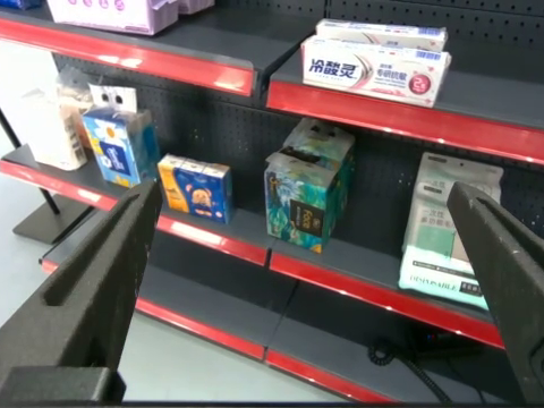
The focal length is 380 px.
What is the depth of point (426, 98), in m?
0.486
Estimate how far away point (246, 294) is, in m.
1.125
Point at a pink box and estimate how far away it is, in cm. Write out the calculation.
Location: (110, 18)
Edges: (53, 17), (177, 17)
Size in pixels = 177 - 53 = 124 px
Physical size ≈ 21.6 cm
Depth = focal length · physical size / size in pixels = 380 · 21.6 / 124 = 66.2 cm
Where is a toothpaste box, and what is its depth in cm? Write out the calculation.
Location: (397, 35)
Edges: (316, 28), (446, 40)
Size in pixels = √((446 - 316)² + (40 - 28)²) = 131 px
Physical size ≈ 18.7 cm
Depth = focal length · physical size / size in pixels = 380 · 18.7 / 131 = 54.2 cm
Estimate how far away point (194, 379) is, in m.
1.048
